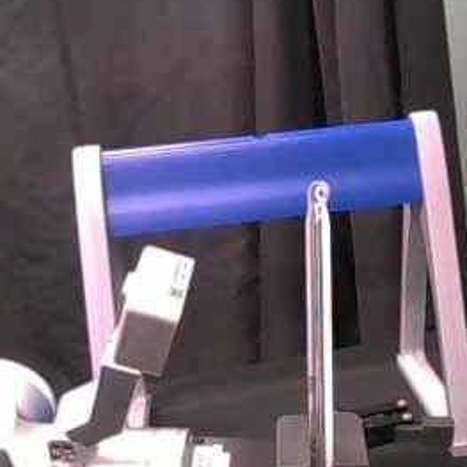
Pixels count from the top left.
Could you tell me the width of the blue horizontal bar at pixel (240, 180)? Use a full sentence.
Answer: The width of the blue horizontal bar at pixel (240, 180) is 6.6 centimetres.
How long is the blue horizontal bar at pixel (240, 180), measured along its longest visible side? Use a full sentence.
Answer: The longest visible dimension of the blue horizontal bar at pixel (240, 180) is 25.5 centimetres.
